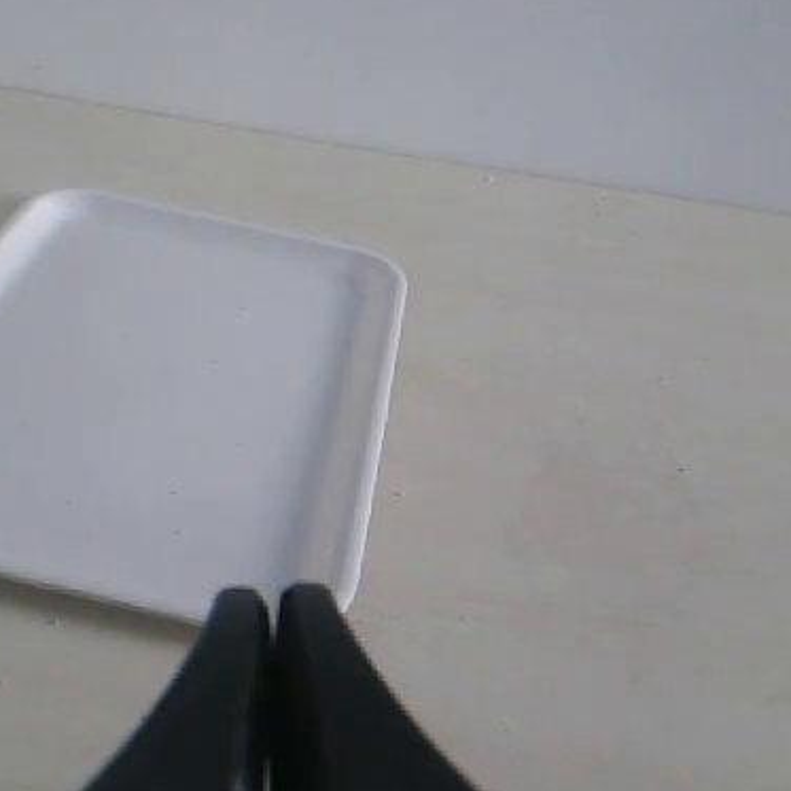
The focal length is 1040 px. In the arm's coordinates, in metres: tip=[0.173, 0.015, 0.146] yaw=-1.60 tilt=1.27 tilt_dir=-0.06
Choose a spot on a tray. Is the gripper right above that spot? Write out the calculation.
Tray: at (119, 387)
Where the gripper would land: below the image
Error right in the image ≈ -0.044 m
Error up in the image ≈ 0.262 m
Image right, in the arm's axes = (cos(yaw), sin(yaw)) = (cos(-1.60), sin(-1.60)) = (-0.029, -1.000)
Image up, in the arm's axes = (-sin(yaw), cos(yaw)) = (1.000, -0.029)
Move = error right * image right + error up * image up = -0.044 * (-0.029, -1.000) + 0.262 * (1.000, -0.029) = (0.263, 0.036) m
Goal = tip + move = (0.173, 0.015) + (0.263, 0.036) = (0.436, 0.051) m
Length of the move = sqrt(0.263^2 + 0.036^2) = 0.265 m
Lined up (within 0.02 m)? 0.265 >= 0.02, so no
